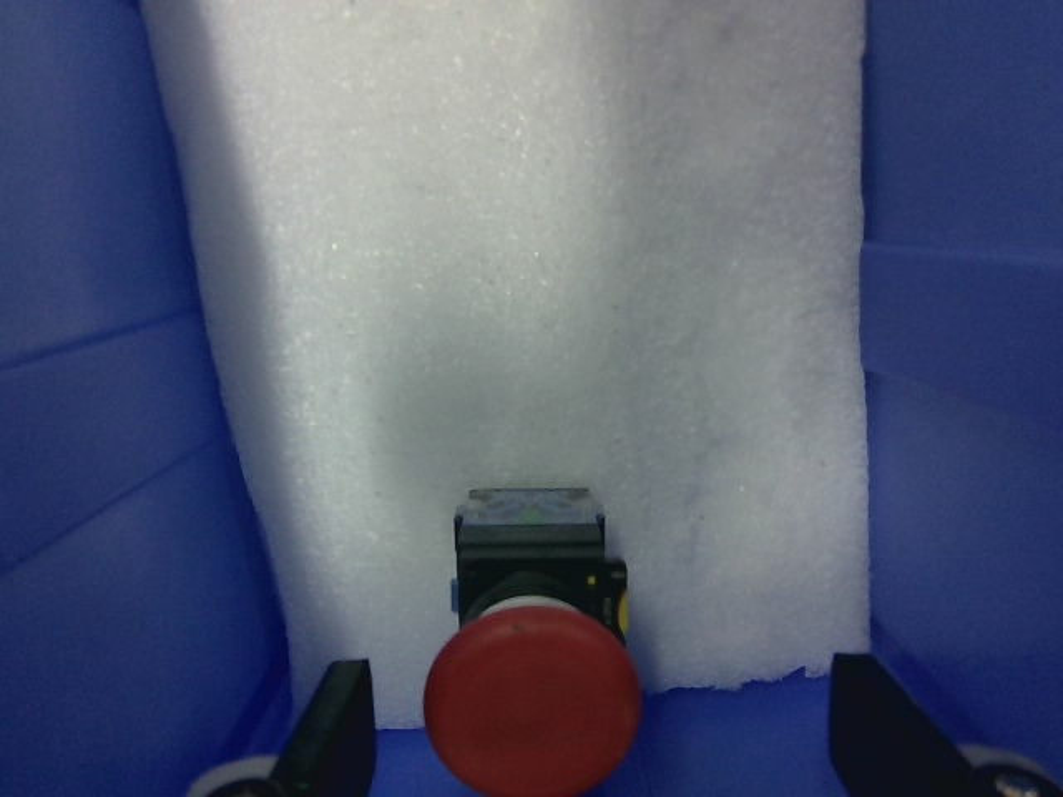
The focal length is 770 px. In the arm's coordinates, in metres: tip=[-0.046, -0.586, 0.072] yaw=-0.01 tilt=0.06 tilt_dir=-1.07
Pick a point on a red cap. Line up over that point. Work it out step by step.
Red cap: at (533, 698)
Spot straight below the gripper: (595, 677)
Error right in the image ~ -0.013 m
Error up in the image ~ 0.012 m (as if seen from straight overhead; perspective puts the point's pixel below the landing spot)
Image right, in the arm's axes = (cos(yaw), sin(yaw)) = (cos(-0.01), sin(-0.01)) = (1.000, -0.010)
Image up, in the arm's axes = (-sin(yaw), cos(yaw)) = (0.010, 1.000)
Move = error right * image right + error up * image up = -0.013 * (1.000, -0.010) + 0.012 * (0.010, 1.000) = (-0.013, 0.012) m
Goal = tip + move = (-0.046, -0.586) + (-0.013, 0.012) = (-0.059, -0.574) m
Length of the move = sqrt((-0.013)**2 + 0.012**2) = 0.018 m
Lined up already (within 0.02 m)? 0.018 < 0.02, so yes
